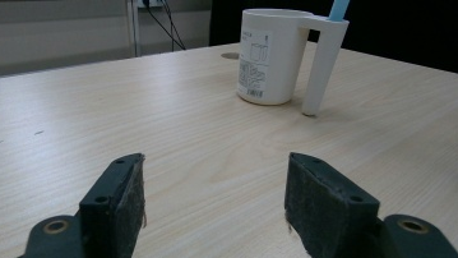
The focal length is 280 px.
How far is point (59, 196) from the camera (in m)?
0.19
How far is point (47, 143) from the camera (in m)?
0.25
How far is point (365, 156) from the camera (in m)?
0.24
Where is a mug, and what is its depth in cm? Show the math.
Location: (276, 28)
Endpoints: (240, 48), (332, 69)
Size in the image = sqrt((332 - 240)^2 + (69 - 48)^2) = 94 px
True size: about 9.9 cm
Depth = focal length * true size / size in the image = 280 * 9.9 / 94 = 29.5 cm
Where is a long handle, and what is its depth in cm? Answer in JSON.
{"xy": [332, 28], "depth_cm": 25.2}
